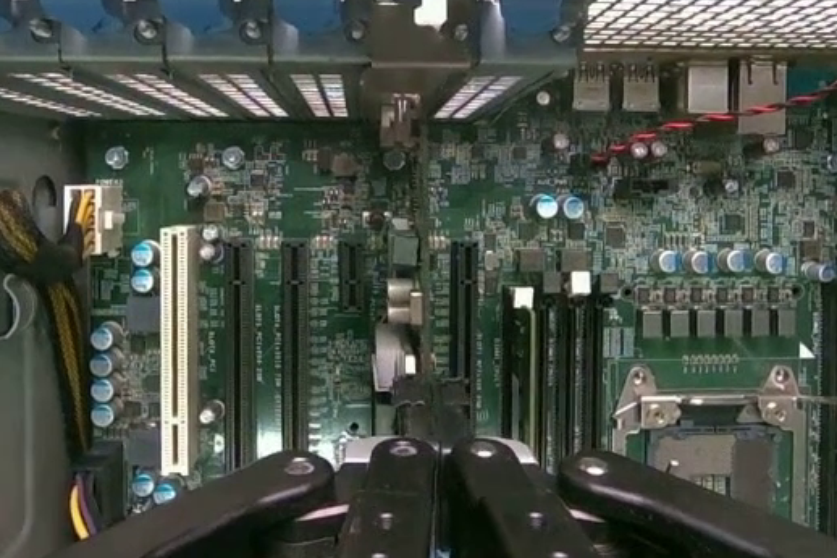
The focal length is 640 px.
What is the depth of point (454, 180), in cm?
23.5
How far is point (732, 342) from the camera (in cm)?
24.0
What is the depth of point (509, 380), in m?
0.23
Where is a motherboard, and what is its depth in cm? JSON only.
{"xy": [626, 303], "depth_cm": 23.8}
